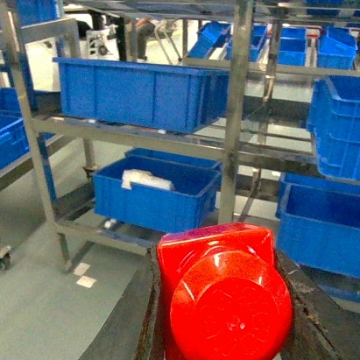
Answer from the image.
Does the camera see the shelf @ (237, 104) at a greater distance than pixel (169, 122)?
no

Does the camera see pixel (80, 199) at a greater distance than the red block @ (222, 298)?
yes

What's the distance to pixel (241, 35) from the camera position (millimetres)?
approx. 800 mm

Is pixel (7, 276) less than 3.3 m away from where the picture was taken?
yes

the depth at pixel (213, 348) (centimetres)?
approx. 7.5 cm

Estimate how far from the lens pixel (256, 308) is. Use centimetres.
approx. 7.3 cm

